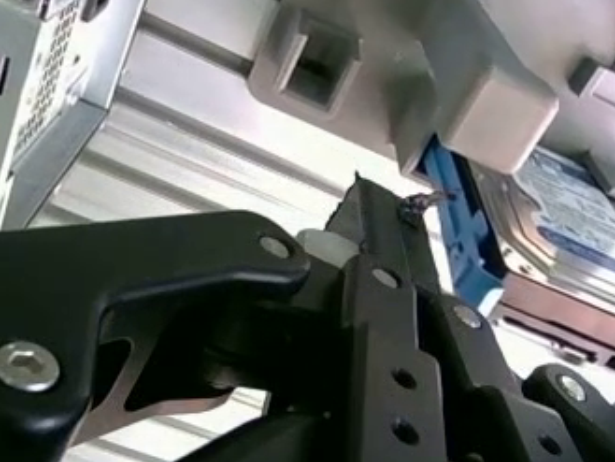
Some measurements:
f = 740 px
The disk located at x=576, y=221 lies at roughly 29.6cm from the camera.
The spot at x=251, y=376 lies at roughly 11.1cm from the camera.
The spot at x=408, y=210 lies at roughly 15.5cm from the camera.
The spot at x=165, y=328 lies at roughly 9.9cm from the camera.
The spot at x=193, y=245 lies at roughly 10.5cm from the camera.
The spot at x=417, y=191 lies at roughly 39.6cm from the camera.
